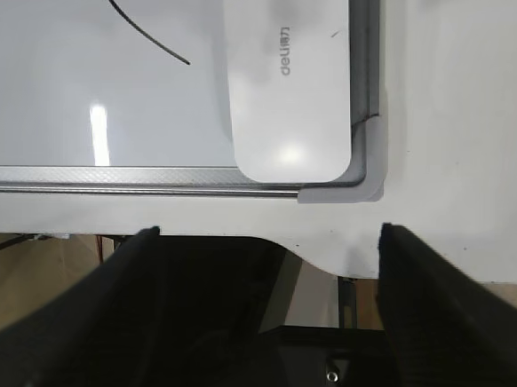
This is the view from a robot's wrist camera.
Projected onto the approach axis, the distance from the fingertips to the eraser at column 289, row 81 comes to 4.1 in.
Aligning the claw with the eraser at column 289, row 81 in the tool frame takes 0.5 in to the right and 0.9 in up.
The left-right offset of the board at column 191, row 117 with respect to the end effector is 1.7 in to the left.
